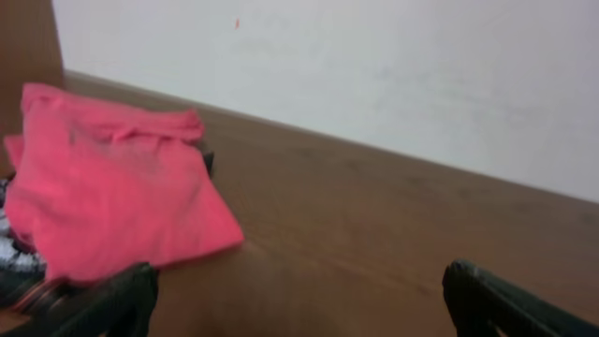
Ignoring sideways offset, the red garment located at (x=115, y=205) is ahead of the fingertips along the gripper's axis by 0.136 m.
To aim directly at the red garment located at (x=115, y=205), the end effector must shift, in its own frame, down.
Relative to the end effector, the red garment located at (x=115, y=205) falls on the left.
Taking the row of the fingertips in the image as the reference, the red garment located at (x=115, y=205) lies above it.
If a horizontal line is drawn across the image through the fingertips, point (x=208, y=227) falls above it.
